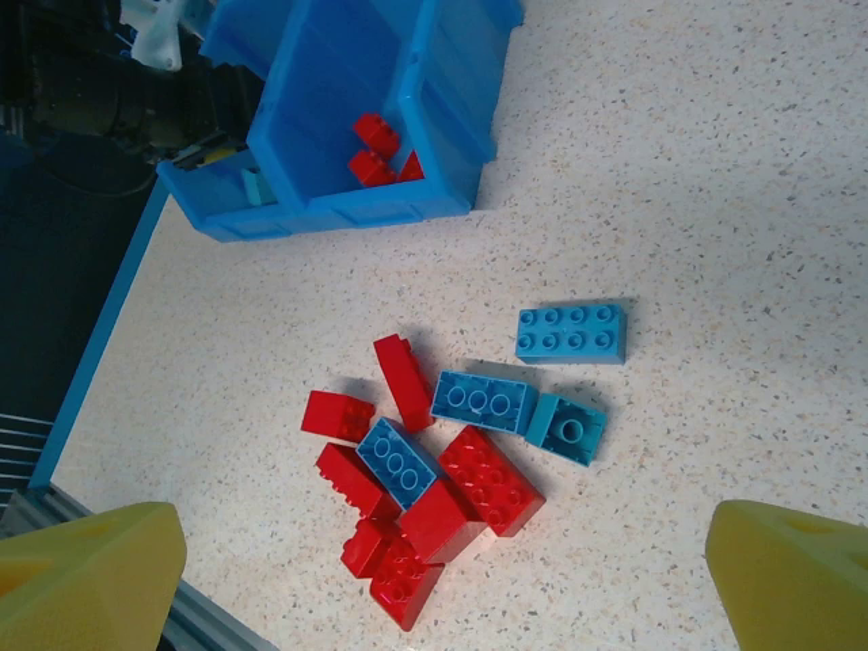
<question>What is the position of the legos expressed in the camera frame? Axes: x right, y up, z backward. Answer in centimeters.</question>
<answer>3.1, -8.7, -31.3</answer>
